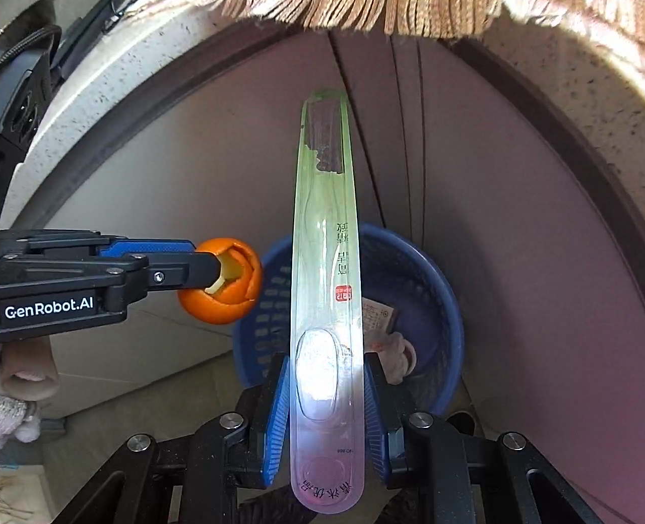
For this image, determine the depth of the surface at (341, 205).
Approximately 0.138 m
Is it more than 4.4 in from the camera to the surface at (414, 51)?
Yes
